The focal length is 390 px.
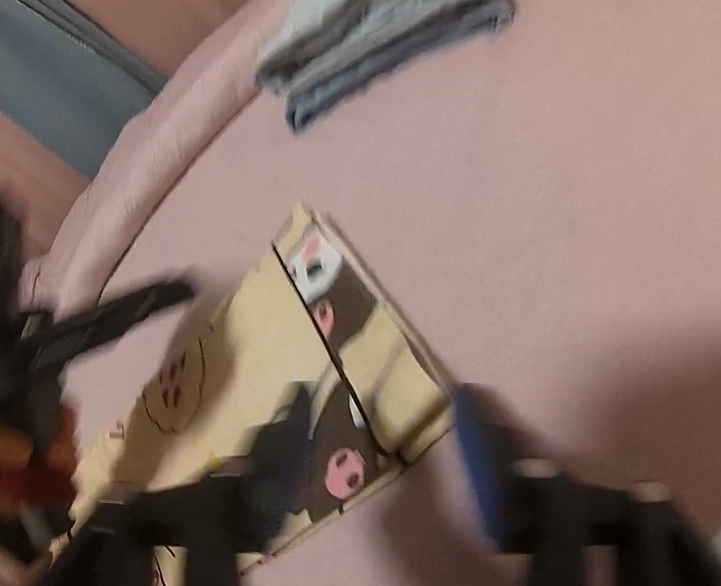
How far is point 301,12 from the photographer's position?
0.366 metres

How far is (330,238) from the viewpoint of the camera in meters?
0.216

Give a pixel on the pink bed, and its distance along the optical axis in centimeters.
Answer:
(607, 197), 13.7 centimeters

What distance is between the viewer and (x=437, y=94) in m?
0.250

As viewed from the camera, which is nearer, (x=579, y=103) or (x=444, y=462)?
(x=444, y=462)

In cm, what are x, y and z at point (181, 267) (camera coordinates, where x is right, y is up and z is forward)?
(-19.0, 2.7, 38.0)

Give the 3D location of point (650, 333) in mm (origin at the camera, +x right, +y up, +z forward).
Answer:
(98, -14, 105)

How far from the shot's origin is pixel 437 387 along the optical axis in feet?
0.476

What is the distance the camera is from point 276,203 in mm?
308

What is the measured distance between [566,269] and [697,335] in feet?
0.193

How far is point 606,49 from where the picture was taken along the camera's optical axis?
17.0 centimetres

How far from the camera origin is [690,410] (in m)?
0.086

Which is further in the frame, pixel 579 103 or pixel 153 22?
pixel 153 22

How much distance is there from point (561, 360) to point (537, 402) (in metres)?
0.017

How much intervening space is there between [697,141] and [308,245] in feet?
0.702

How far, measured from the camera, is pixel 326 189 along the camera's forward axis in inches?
10.66

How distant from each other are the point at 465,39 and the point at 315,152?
6.47 inches

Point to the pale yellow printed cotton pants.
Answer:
[282, 375]

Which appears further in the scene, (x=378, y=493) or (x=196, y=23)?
(x=196, y=23)
